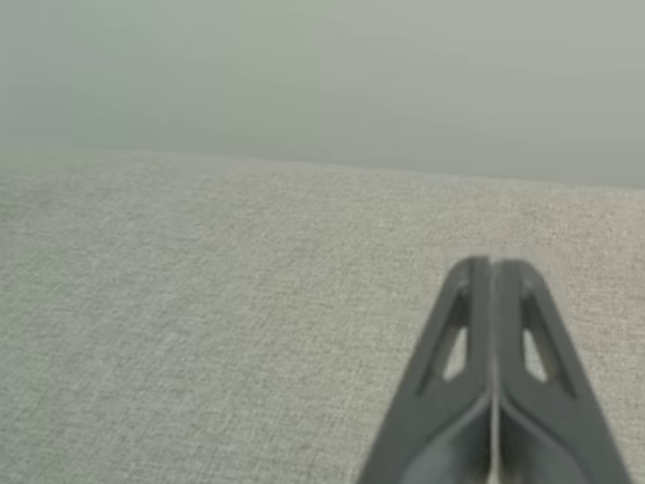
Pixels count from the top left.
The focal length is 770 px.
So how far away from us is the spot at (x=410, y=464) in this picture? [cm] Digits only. 7.2
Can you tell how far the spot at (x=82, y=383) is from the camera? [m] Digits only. 0.328
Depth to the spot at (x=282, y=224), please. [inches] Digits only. 16.7
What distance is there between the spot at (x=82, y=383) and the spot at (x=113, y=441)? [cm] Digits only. 3.8
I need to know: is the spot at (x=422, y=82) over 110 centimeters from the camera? No
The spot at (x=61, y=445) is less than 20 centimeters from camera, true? No
